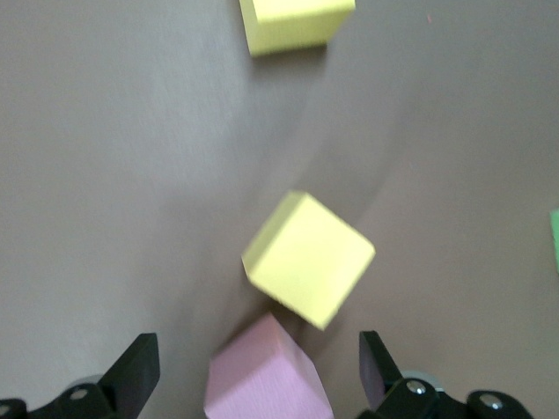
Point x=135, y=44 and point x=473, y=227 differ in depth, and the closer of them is point x=135, y=44.
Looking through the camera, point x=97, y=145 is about 24 centimeters away.
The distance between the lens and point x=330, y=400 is 29 centimeters.
